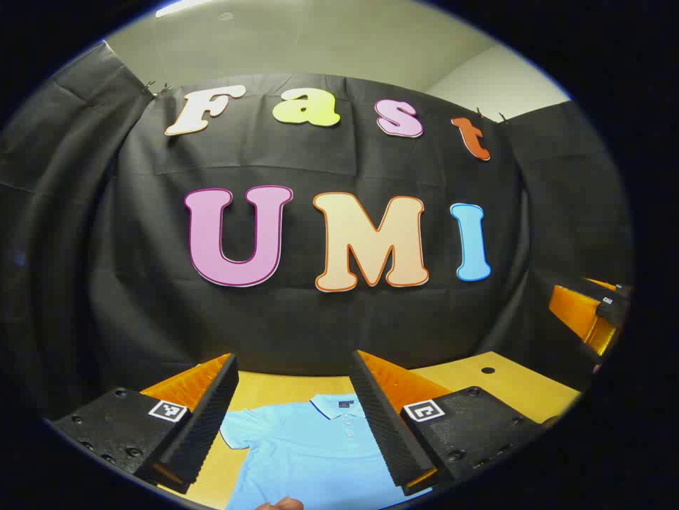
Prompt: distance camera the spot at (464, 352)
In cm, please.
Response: approximately 64.1 cm

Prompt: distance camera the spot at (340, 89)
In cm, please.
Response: approximately 71.5 cm

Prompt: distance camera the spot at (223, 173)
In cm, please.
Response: approximately 58.1 cm

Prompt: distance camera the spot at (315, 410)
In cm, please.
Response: approximately 40.1 cm

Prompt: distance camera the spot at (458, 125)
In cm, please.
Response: approximately 73.7 cm

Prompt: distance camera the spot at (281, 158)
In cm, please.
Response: approximately 62.2 cm

